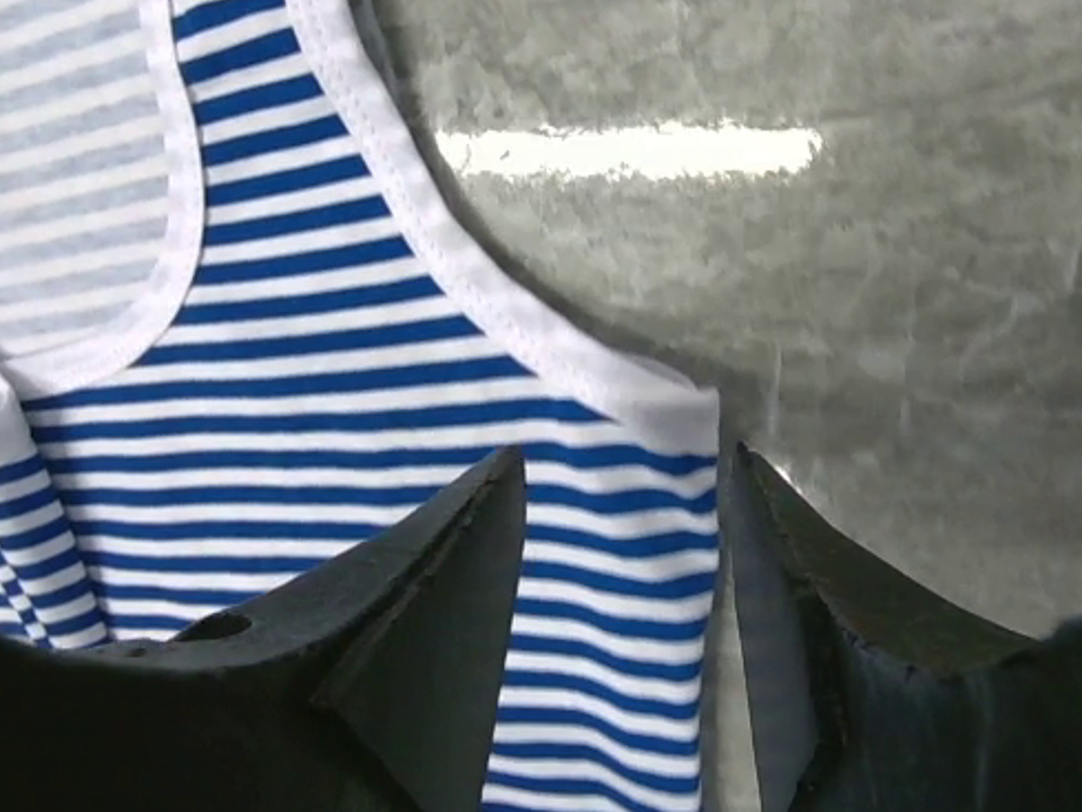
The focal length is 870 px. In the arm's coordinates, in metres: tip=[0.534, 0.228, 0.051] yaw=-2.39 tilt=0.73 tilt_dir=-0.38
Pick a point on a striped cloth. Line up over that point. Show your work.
Striped cloth: at (315, 388)
Spot straight below the gripper: (665, 434)
Offset right in the picture ~ -0.093 m
Offset up in the picture ~ 0.000 m
Picture right, in the arm's axes = (cos(yaw), sin(yaw)) = (cos(-2.39), sin(-2.39)) = (-0.731, -0.683)
Picture up, in the arm's axes = (-sin(yaw), cos(yaw)) = (0.683, -0.731)
Move = offset right * picture right + offset up * picture up = -0.093 * (-0.731, -0.683) + 0.000 * (0.683, -0.731) = (0.068, 0.064) m
New position = tip + move = (0.534, 0.228) + (0.068, 0.064) = (0.602, 0.292) m
Distance to move = sqrt(0.068**2 + 0.064**2) = 0.093 m
Lined up to begin with (within 0.02 m)? 0.093 >= 0.02, so no
